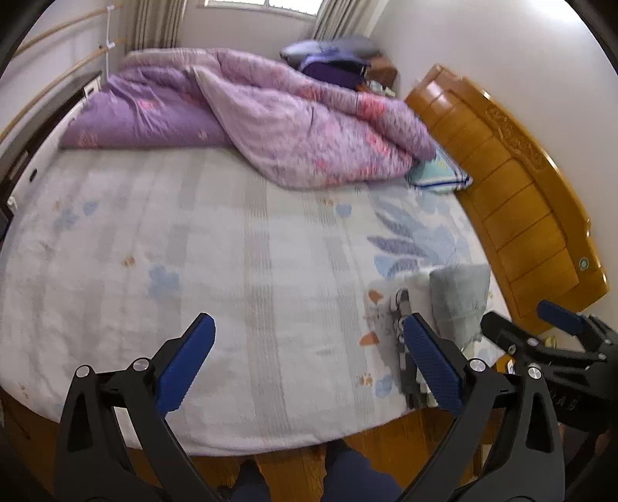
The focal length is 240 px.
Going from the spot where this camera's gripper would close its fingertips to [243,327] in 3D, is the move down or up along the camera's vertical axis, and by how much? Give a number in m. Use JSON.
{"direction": "down", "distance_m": 0.146}

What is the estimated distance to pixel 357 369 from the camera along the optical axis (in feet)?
1.777

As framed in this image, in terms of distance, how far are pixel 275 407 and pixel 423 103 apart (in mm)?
1933

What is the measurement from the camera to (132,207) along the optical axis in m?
0.551

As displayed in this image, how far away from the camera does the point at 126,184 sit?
57.8 centimetres

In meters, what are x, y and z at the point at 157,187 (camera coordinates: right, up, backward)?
(-0.473, 0.194, -0.617)

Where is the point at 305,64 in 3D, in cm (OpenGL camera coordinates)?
(-3.5, 165.2, -165.3)

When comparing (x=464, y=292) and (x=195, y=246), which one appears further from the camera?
(x=195, y=246)

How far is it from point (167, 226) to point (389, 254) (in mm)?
696

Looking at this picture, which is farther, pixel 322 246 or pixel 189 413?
pixel 322 246

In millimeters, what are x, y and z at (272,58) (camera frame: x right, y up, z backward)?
(-471, 2451, -2295)

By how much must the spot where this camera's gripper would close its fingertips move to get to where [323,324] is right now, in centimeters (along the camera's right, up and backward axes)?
(3.5, -15.5, -44.9)

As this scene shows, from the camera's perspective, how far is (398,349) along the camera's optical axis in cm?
59.5

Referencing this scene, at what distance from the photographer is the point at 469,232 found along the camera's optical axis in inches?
40.28

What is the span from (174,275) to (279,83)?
37.16 inches

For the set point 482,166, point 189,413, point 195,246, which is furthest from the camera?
point 482,166

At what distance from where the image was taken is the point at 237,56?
3.080ft

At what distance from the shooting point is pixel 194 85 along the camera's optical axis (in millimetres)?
727

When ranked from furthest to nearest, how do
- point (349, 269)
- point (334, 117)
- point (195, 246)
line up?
point (334, 117), point (349, 269), point (195, 246)

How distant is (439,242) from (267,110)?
86.0 cm

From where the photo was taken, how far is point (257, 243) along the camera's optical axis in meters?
0.640

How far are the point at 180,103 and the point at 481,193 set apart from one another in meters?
1.500

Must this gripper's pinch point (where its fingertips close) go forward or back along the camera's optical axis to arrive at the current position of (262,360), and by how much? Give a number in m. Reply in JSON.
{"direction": "forward", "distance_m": 0.357}

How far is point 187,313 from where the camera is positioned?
48.3 cm

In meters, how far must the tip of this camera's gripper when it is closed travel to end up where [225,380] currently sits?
0.429

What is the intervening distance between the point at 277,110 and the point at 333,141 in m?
0.239

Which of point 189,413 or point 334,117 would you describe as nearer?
point 189,413
